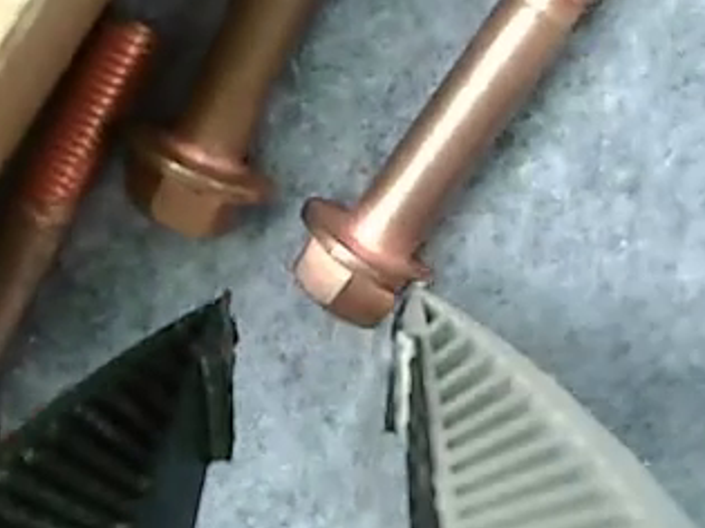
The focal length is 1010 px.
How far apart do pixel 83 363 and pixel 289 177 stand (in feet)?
0.14

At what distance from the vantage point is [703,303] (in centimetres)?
14.7

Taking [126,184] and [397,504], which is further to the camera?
[397,504]

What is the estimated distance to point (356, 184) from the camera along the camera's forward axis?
0.460 ft

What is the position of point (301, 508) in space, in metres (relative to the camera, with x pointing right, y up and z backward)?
(-0.008, -0.038, -0.162)

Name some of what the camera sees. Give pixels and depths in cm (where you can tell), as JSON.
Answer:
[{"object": "copper bolt", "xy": [511, 45], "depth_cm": 12.3}, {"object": "cardboard box", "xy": [52, 23]}]

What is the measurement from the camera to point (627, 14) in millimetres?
131

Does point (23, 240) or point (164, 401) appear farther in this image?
point (23, 240)

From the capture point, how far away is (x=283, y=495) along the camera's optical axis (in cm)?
16.1

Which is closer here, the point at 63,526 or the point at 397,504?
the point at 63,526

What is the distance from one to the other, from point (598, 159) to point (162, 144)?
0.192ft

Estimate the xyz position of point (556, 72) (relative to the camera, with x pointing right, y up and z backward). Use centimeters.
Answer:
(2.7, 2.5, -13.4)

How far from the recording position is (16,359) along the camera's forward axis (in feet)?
0.49

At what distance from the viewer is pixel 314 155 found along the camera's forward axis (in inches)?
5.45

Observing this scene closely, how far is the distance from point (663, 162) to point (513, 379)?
0.138 feet

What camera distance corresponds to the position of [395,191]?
5.05 inches

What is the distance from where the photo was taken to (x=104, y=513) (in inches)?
3.72

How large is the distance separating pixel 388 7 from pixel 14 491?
0.07 m
